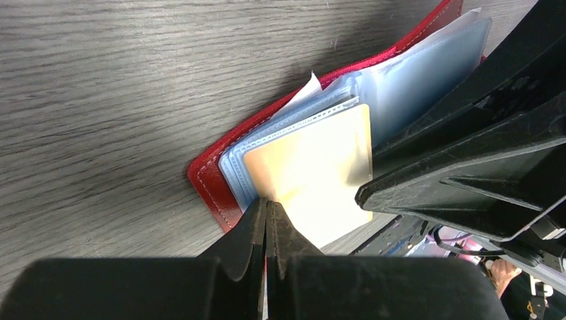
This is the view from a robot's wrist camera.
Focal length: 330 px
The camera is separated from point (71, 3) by 3 inches.
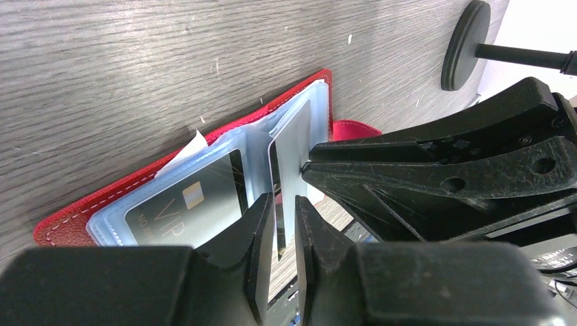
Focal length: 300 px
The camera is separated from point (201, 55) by 5 inches.
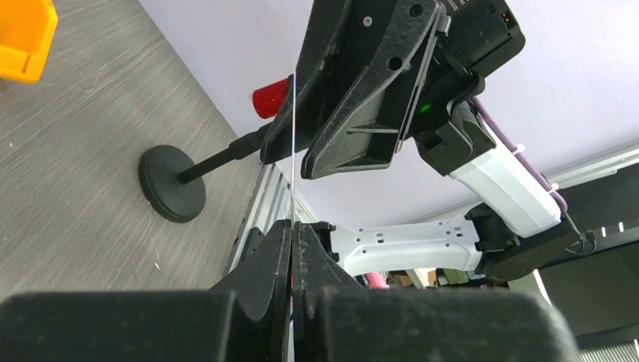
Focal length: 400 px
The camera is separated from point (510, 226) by 19 inches.
